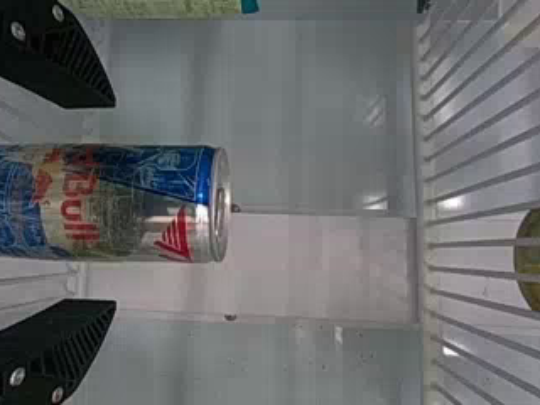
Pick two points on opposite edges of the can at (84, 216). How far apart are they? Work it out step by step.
Real span ≈ 4.7 cm
Opposite edges: (84, 258), (86, 145)
Apparent span = √((86 − 84)² + (258 − 145)²) = 113 px
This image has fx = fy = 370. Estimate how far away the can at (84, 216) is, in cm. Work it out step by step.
Depth = focal length × real span ÷ apparent span = 370 × 4.7 ÷ 113 = 15.4 cm
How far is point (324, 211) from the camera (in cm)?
30.3
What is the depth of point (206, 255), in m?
0.15
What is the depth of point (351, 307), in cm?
29.0
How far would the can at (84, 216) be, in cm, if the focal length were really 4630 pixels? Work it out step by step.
Depth = focal length × real span ÷ apparent span = 4630 × 4.7 ÷ 113 = 192.6 cm
